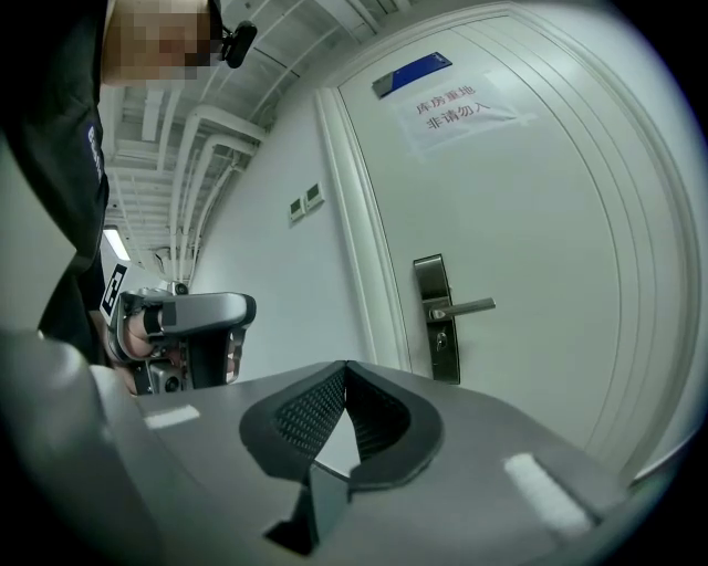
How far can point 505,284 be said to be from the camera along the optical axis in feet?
0.967

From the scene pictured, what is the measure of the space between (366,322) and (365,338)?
71 mm

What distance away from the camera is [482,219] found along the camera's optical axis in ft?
1.022

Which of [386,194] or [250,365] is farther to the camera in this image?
[250,365]

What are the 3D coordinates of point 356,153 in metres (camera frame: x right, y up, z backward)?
(0.010, 0.426, -0.479)

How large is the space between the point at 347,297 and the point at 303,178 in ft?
1.764

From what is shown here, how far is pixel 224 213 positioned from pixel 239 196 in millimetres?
443

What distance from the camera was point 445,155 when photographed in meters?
0.337

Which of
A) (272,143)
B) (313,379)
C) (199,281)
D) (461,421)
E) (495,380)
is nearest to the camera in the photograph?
(461,421)

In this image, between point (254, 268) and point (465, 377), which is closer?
point (465, 377)

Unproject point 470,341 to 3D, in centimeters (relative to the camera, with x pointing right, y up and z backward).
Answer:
(27.9, -14.4, -34.0)

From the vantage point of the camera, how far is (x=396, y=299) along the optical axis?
1.457ft

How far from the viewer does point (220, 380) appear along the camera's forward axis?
125mm

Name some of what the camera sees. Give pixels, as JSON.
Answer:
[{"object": "plate", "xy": [436, 320]}, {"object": "blue sign", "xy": [412, 72]}, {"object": "paper notice", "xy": [454, 105]}]

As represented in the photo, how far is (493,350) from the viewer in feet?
1.007

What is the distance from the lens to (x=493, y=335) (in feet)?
1.013

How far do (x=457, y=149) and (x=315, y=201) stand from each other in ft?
1.603

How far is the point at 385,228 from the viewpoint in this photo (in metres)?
0.452
